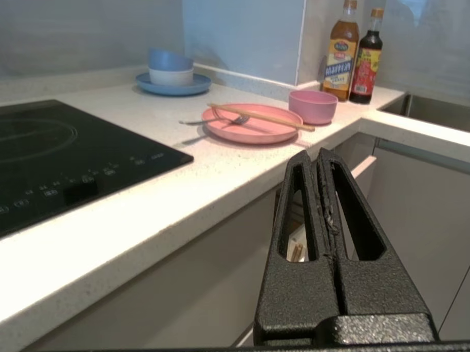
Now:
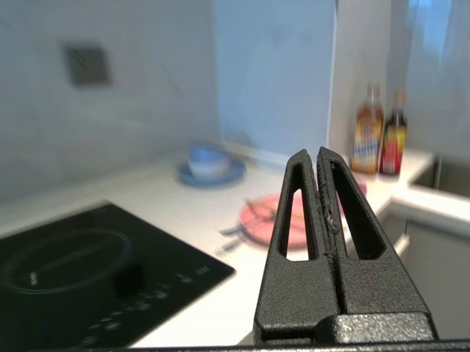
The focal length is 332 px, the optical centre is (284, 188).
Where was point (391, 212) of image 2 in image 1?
[359, 130]
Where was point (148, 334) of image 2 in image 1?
[90, 204]
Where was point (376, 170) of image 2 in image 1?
[347, 91]
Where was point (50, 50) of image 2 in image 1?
out of view
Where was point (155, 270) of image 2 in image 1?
[104, 154]
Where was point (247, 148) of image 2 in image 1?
[213, 66]
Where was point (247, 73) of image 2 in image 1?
out of view
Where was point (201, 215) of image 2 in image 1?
[159, 117]
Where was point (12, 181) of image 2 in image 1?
out of view
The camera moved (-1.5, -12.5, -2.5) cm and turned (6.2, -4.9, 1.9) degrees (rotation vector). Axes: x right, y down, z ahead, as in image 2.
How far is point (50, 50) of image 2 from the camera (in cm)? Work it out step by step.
In image 1: out of view, so can't triangulate
Depth by eye ≈ 69.8 cm
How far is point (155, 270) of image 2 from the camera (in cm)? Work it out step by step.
In image 1: (104, 154)
Lens distortion: small
Without the rotation = (104, 154) rotated by (-6.2, 4.9, -1.9) degrees = (139, 196)
Shift in y = 196 − 270 = -74 px
Pixels from centre = 196 − 188 = 8 px
Depth = (focal length × move down − pixels from centre × move ahead) ÷ shift = (332 × (-12.5) − 8 × (-2.5)) ÷ (-74) = (-4150 − (-20)) ÷ (-74) = -4130 ÷ (-74) = 55.8 cm
